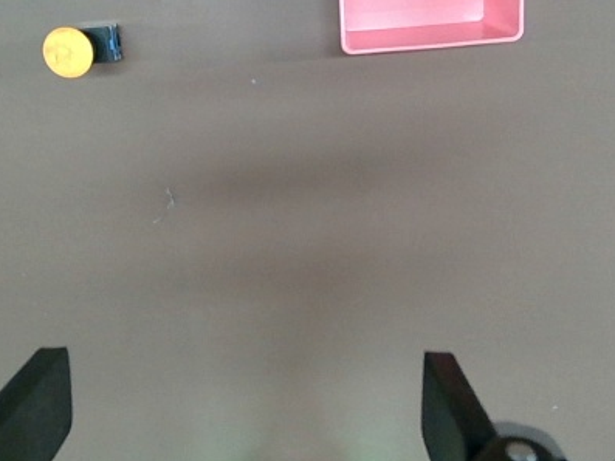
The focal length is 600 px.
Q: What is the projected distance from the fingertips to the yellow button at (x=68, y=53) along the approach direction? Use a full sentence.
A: Along where the gripper points, the separation between its tips and the yellow button at (x=68, y=53) is 0.306 metres.
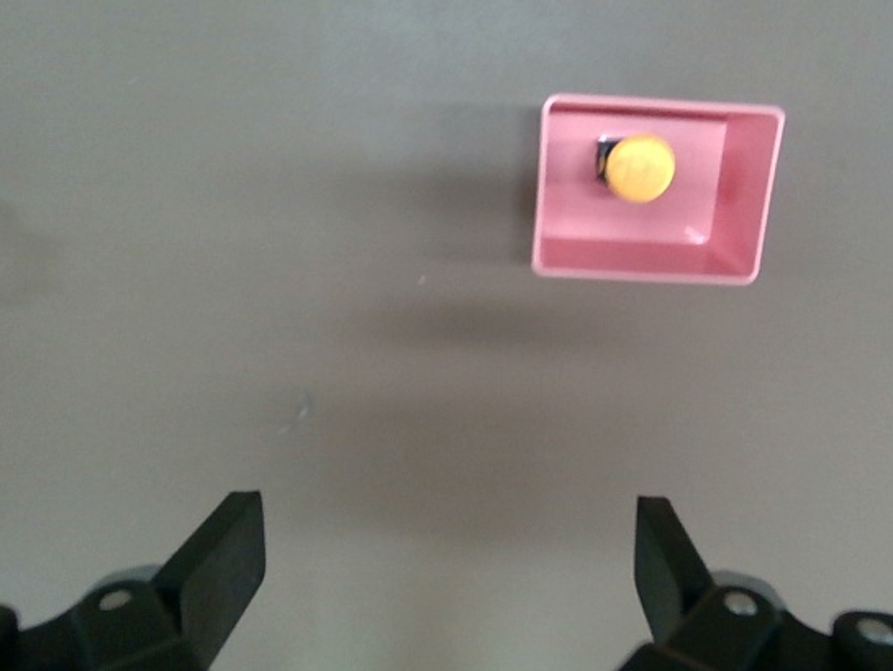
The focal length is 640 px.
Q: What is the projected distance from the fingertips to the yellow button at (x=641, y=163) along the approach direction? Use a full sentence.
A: Along where the gripper points, the separation between its tips and the yellow button at (x=641, y=163) is 0.213 metres.
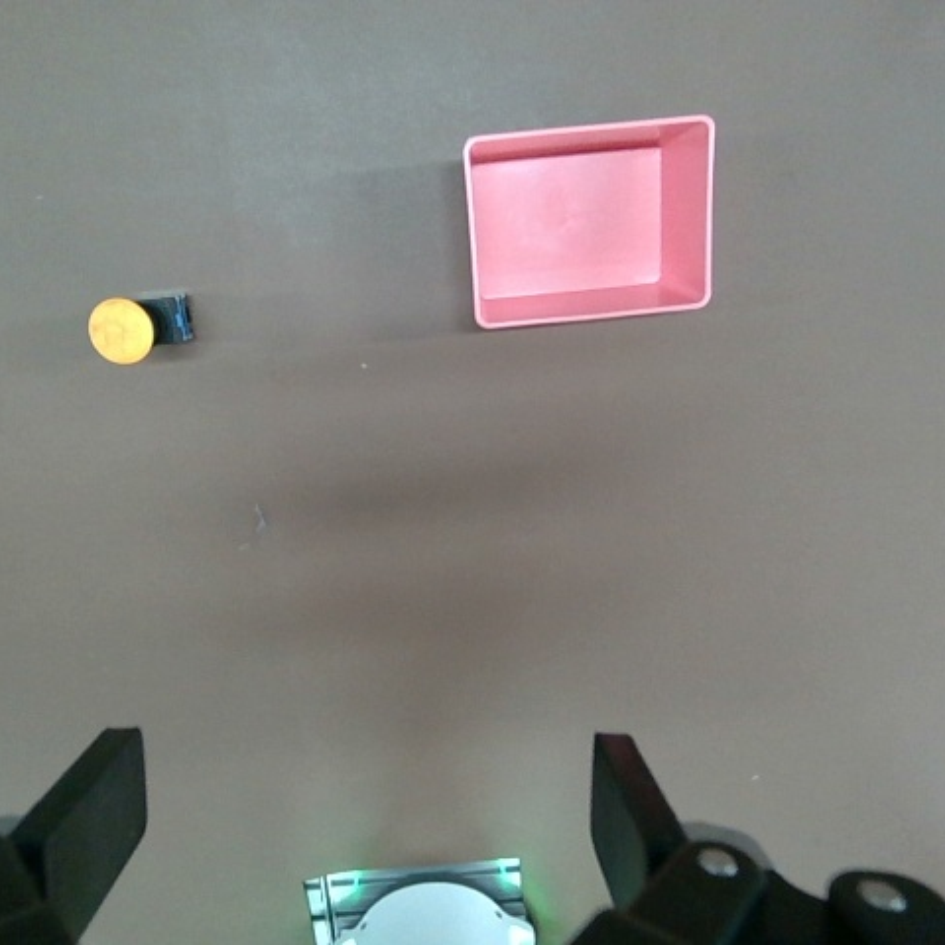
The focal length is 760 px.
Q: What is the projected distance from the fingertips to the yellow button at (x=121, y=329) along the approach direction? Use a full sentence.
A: Along where the gripper points, the separation between its tips and the yellow button at (x=121, y=329) is 0.299 metres.
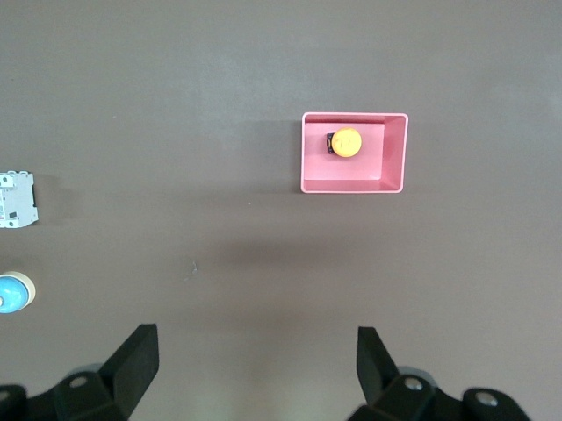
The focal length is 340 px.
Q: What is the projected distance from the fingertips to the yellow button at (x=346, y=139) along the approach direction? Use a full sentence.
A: Along where the gripper points, the separation between its tips and the yellow button at (x=346, y=139) is 0.295 metres.
